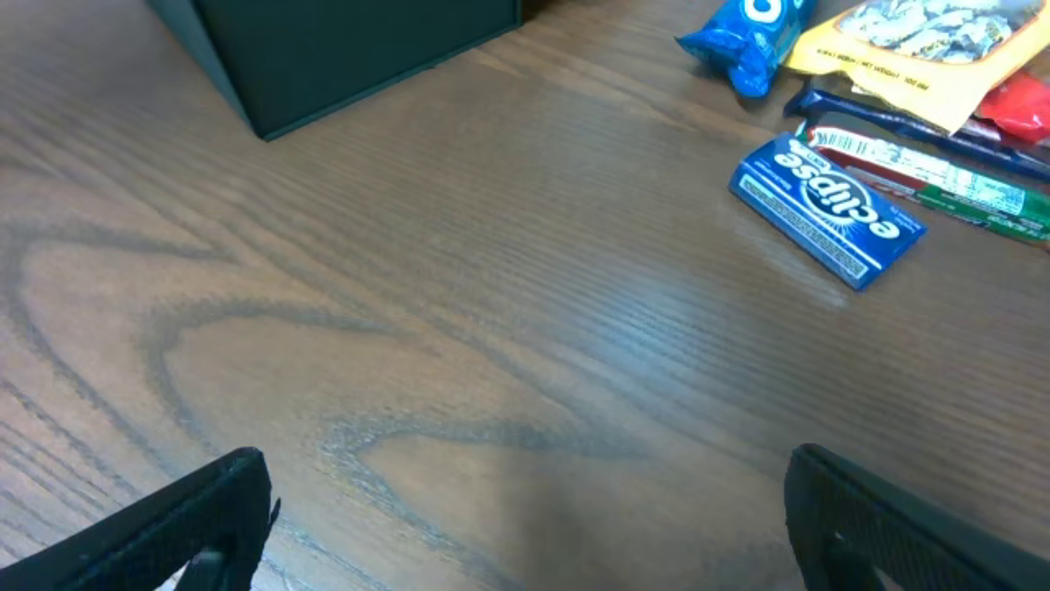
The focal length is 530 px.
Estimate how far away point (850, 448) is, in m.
0.20
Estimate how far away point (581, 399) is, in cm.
20.5
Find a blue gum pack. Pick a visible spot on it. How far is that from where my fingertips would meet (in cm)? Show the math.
Where the fingertips would meet: at (519, 488), depth ≈ 9.5 cm
Blue gum pack: at (829, 204), depth ≈ 23.2 cm
Forward = object depth - fingertip depth = 23.2 - 9.5 = 13.7 cm
Right of the fingertips ≈ 13.6 cm
Down from the fingertips ≈ -7.4 cm
Distance = √(forward² + right² + down²) = √(13.7² + 13.6² + (-7.4)²) = 20.7 cm
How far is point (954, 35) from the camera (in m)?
0.27
